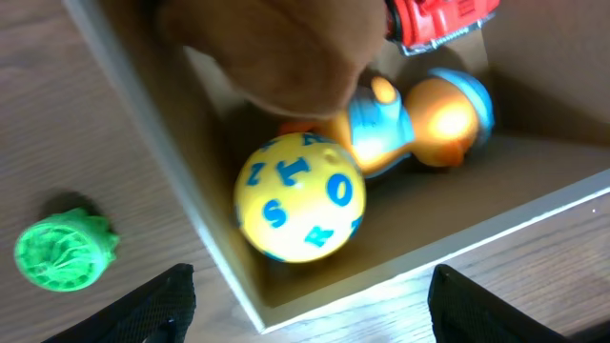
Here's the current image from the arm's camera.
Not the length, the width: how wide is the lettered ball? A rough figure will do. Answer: 62 mm.
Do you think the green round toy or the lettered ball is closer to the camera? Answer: The lettered ball.
